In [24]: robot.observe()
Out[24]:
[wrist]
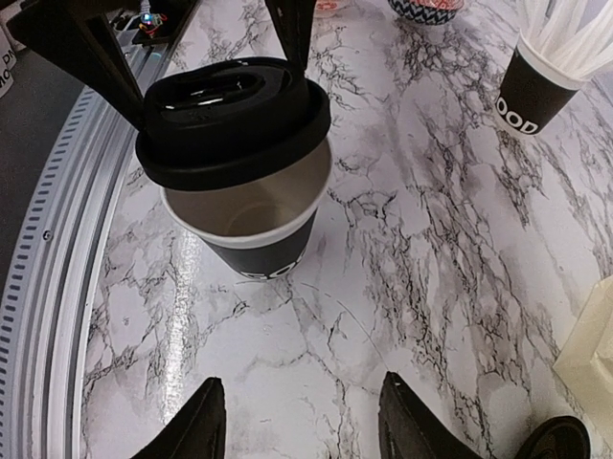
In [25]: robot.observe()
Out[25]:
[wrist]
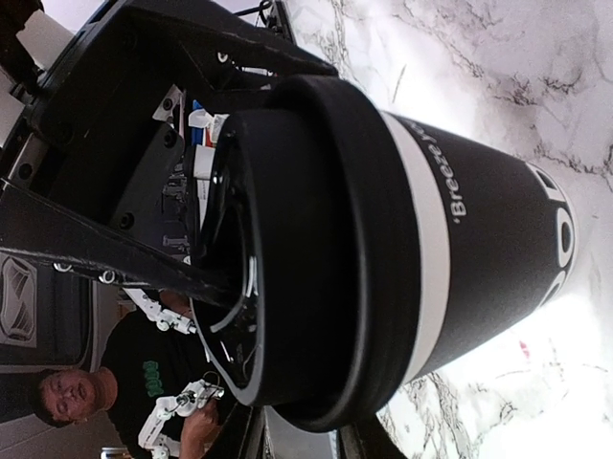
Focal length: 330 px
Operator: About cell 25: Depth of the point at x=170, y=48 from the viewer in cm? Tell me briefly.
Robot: The depth at the point at x=170, y=48 is 10.1 cm.
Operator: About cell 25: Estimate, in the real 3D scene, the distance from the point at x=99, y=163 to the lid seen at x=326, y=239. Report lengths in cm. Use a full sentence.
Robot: Going straight from the point at x=99, y=163 to the lid seen at x=326, y=239 covers 10.6 cm.
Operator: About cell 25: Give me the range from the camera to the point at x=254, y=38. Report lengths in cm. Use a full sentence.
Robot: The z-distance from the camera to the point at x=254, y=38 is 8.4 cm.
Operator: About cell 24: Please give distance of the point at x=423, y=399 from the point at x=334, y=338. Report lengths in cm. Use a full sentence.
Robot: Measured point to point, the point at x=423, y=399 and the point at x=334, y=338 are 8.1 cm apart.
